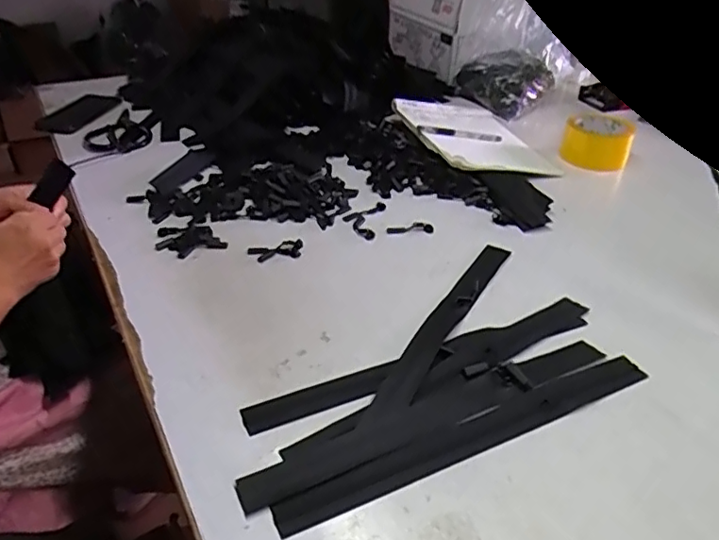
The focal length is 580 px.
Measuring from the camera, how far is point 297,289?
62.8 centimetres

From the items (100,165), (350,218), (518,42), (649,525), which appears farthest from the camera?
(518,42)

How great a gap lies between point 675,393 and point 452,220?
13.02 inches

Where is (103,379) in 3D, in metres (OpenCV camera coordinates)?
(-0.295, 0.125, 0.664)

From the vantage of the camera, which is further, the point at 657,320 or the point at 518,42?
the point at 518,42

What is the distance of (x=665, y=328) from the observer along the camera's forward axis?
58.8 cm

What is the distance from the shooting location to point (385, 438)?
0.463m

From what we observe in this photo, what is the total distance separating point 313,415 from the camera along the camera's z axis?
1.594 feet

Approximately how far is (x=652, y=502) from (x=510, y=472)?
10.3 centimetres

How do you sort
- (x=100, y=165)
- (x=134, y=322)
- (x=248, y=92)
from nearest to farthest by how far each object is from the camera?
1. (x=134, y=322)
2. (x=100, y=165)
3. (x=248, y=92)

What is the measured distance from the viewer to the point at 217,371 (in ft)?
1.725

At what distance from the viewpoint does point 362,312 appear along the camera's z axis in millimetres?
589

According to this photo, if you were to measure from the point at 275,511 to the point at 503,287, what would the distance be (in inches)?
13.48

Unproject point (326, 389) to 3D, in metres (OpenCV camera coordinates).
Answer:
(-0.029, 0.106, 0.511)

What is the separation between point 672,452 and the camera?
0.464 metres

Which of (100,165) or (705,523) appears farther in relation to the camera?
(100,165)

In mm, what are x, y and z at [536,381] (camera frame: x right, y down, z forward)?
(157, 99, 511)

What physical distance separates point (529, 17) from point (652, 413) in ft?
2.785

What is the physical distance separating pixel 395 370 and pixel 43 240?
400mm

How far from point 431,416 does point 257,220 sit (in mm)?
366

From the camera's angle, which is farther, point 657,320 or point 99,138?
point 99,138

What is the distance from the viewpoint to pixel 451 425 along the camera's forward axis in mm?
478

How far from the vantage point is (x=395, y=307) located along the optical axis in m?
0.595
